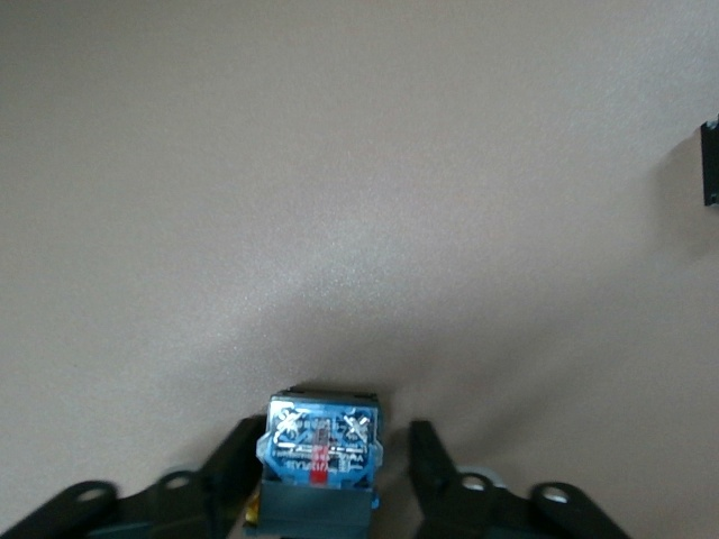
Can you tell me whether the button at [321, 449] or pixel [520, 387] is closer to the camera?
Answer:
The button at [321, 449] is closest.
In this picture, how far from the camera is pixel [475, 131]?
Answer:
Roughly 16.5 centimeters.
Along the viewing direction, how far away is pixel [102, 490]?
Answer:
Looks like 10.6 centimeters.
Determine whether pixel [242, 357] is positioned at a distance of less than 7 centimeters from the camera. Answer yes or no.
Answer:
no
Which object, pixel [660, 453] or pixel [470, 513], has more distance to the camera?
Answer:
Pixel [660, 453].
